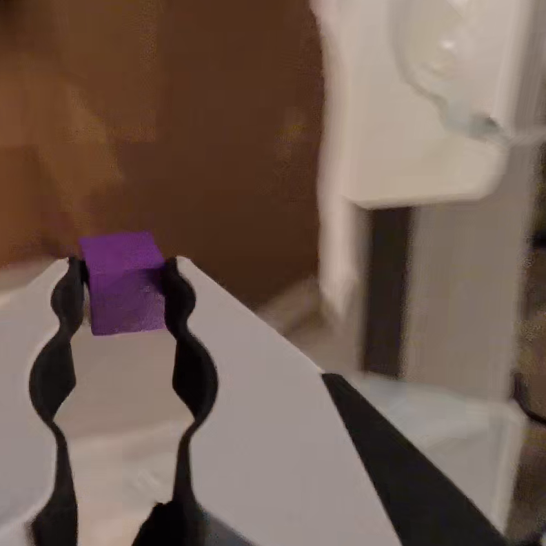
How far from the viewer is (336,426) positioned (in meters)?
0.09

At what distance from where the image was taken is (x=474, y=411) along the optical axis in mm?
367

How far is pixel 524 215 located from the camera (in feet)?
1.75

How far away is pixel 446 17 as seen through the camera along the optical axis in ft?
1.35

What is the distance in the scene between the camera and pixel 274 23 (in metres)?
0.17

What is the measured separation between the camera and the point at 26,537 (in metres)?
0.06

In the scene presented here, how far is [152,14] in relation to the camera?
193 millimetres

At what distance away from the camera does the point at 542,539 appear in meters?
2.50
